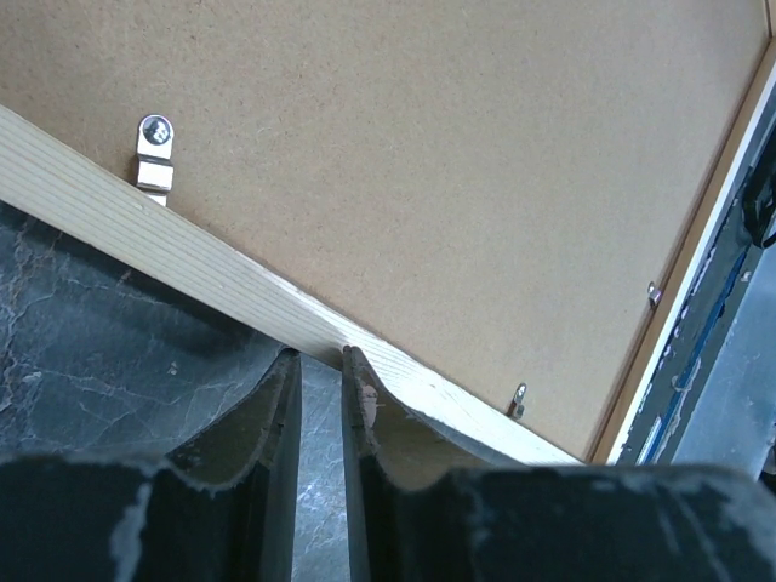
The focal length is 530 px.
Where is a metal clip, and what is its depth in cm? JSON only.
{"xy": [155, 176], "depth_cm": 11.3}
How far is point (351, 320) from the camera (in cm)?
16.3
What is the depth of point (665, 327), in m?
0.319
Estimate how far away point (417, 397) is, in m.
0.187
